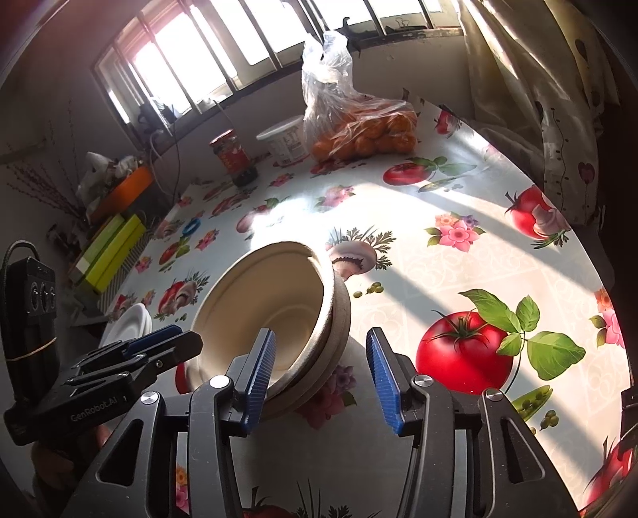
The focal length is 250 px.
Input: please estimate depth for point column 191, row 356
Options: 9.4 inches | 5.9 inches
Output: 5.9 inches
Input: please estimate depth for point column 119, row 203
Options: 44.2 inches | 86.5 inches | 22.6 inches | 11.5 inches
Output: 22.6 inches
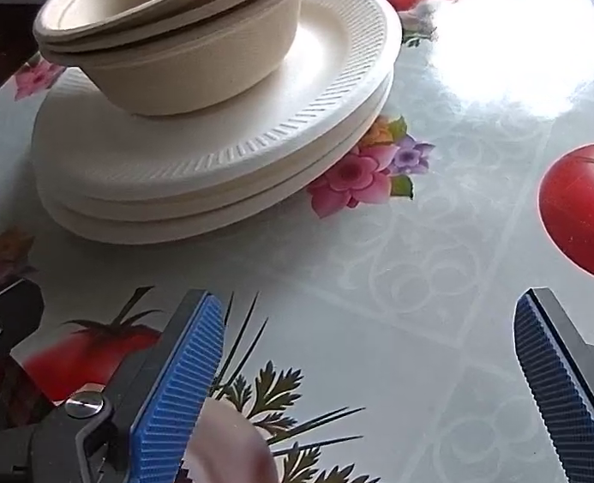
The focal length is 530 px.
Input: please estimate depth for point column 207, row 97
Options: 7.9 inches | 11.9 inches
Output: 7.9 inches
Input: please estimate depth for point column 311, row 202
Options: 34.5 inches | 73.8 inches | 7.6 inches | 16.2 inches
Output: 7.6 inches
